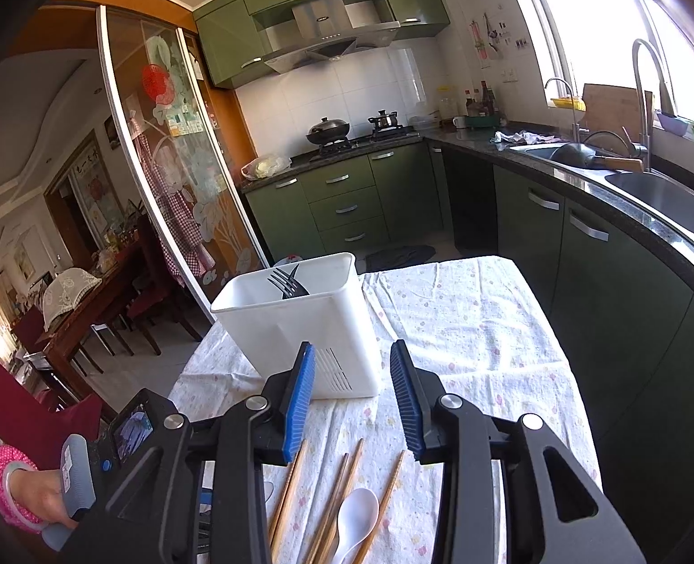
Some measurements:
<question>Depth-wise, the slotted white plastic bin seen at [302, 333] or the cabinets seen at [347, 203]: which comes first? Use a full sentence.</question>
<answer>Between the slotted white plastic bin seen at [302, 333] and the cabinets seen at [347, 203], the one more in the foreground is the slotted white plastic bin.</answer>
<question>Give me the range from the camera to pixel [138, 176]. I need it in feet. Tell me briefly.</question>
<answer>Pixel [138, 176] sits 2.7 feet from the camera.</answer>
<question>distance the slotted white plastic bin seen at [302, 333] and the cabinets seen at [347, 203]
I need it in feet. Use a full sentence.</question>
<answer>As the crow flies, the slotted white plastic bin seen at [302, 333] to the cabinets seen at [347, 203] is 5.5 feet.</answer>
<question>How far away from the viewer does pixel [282, 89] sit (feet)? Use a full sentence.</question>
<answer>Relative to the camera, pixel [282, 89] sits at a depth of 6.0 feet.</answer>
<question>From where this photo was taken, how far away is pixel [360, 413] (feet)? Use a full sentence.</question>
<answer>Seen from the camera, pixel [360, 413] lies at a depth of 0.9 feet.</answer>
